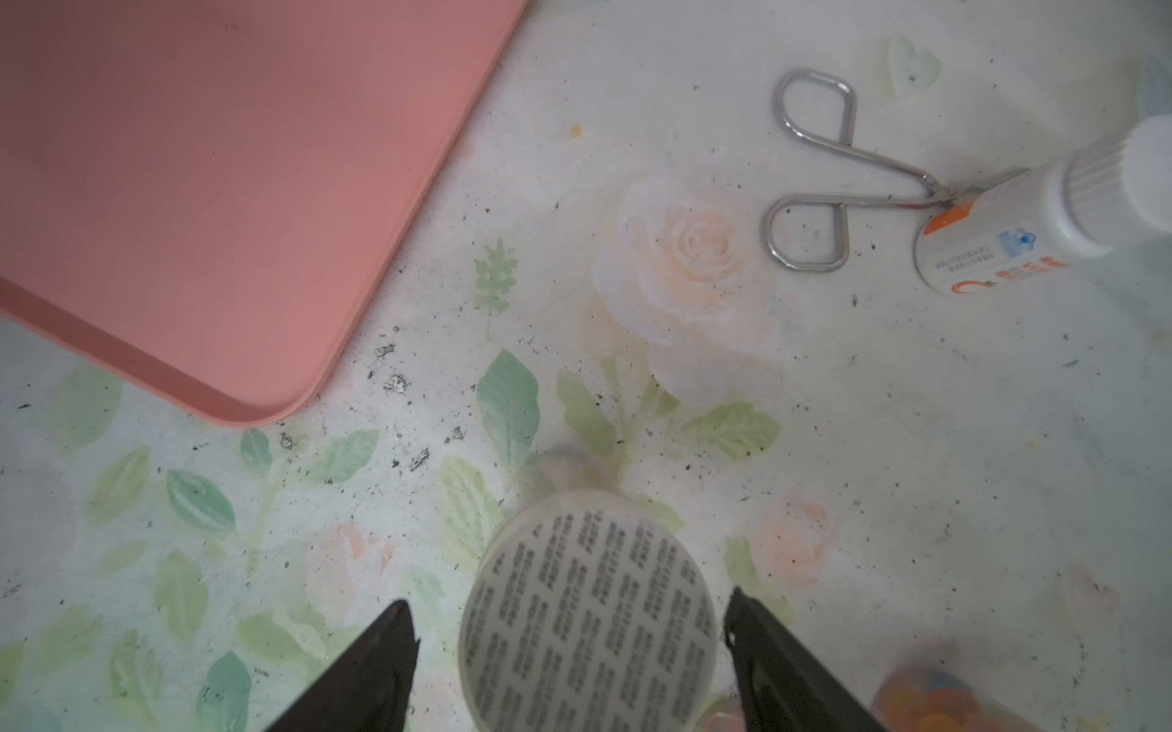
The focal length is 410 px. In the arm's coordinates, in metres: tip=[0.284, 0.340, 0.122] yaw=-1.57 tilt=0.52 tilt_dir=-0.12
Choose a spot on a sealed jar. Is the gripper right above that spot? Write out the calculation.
Sealed jar: at (590, 557)
Where the gripper would land: (577, 616)
Error right in the image ~ 0.002 m
Error up in the image ~ 0.013 m
Image right, in the arm's axes = (cos(yaw), sin(yaw)) = (cos(-1.57), sin(-1.57)) = (0.001, -1.000)
Image up, in the arm's axes = (-sin(yaw), cos(yaw)) = (1.000, 0.001)
Move = error right * image right + error up * image up = 0.002 * (0.001, -1.000) + 0.013 * (1.000, 0.001) = (0.013, -0.002) m
Target = tip + move = (0.284, 0.340) + (0.013, -0.002) = (0.297, 0.338) m
Distance to move = sqrt(0.013**2 + (-0.002)**2) = 0.013 m
Lined up (within 0.02 m)? 0.013 < 0.02, so yes
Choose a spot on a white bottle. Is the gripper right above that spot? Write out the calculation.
White bottle: at (1014, 216)
Where the gripper would land: (577, 616)
Error right in the image ~ 0.191 m
Error up in the image ~ 0.124 m
Image right, in the arm's axes = (cos(yaw), sin(yaw)) = (cos(-1.57), sin(-1.57)) = (0.001, -1.000)
Image up, in the arm's axes = (-sin(yaw), cos(yaw)) = (1.000, 0.001)
Move = error right * image right + error up * image up = 0.191 * (0.001, -1.000) + 0.124 * (1.000, 0.001) = (0.124, -0.191) m
Target = tip + move = (0.284, 0.340) + (0.124, -0.191) = (0.408, 0.149) m
Distance to move = sqrt(0.124**2 + (-0.191)**2) = 0.228 m
Lined up (within 0.02 m)? 0.228 >= 0.02, so no
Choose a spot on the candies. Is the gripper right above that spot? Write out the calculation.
Candies: at (939, 697)
Where the gripper would land: (577, 616)
Error right in the image ~ 0.182 m
Error up in the image ~ -0.082 m
Image right, in the arm's axes = (cos(yaw), sin(yaw)) = (cos(-1.57), sin(-1.57)) = (0.001, -1.000)
Image up, in the arm's axes = (-sin(yaw), cos(yaw)) = (1.000, 0.001)
Move = error right * image right + error up * image up = 0.182 * (0.001, -1.000) + (-0.082) * (1.000, 0.001) = (-0.082, -0.182) m
Target = tip + move = (0.284, 0.340) + (-0.082, -0.182) = (0.202, 0.158) m
Distance to move = sqrt((-0.082)**2 + (-0.182)**2) = 0.200 m
Lined up (within 0.02 m)? 0.200 >= 0.02, so no
